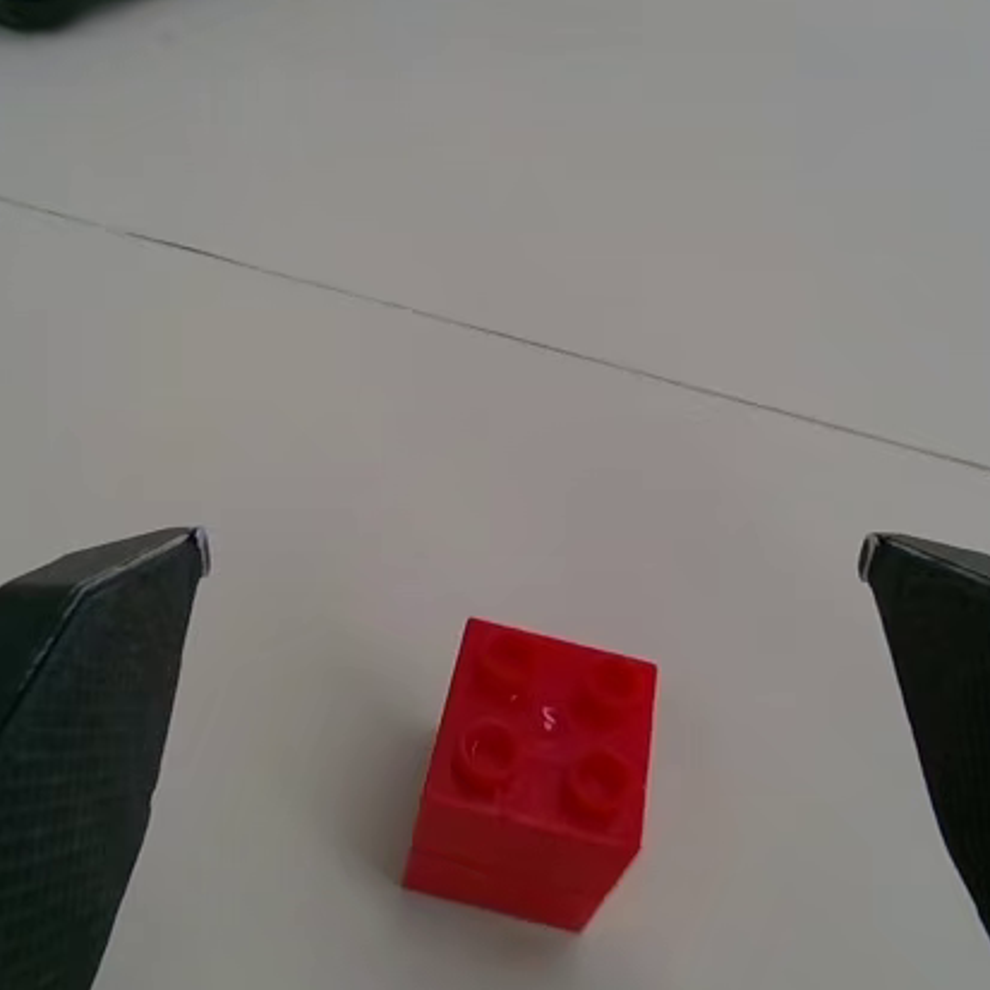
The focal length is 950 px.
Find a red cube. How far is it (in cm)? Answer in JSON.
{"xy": [535, 770], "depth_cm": 13.1}
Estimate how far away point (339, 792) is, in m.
0.155
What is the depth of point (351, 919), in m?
0.144
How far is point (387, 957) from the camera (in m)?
0.142
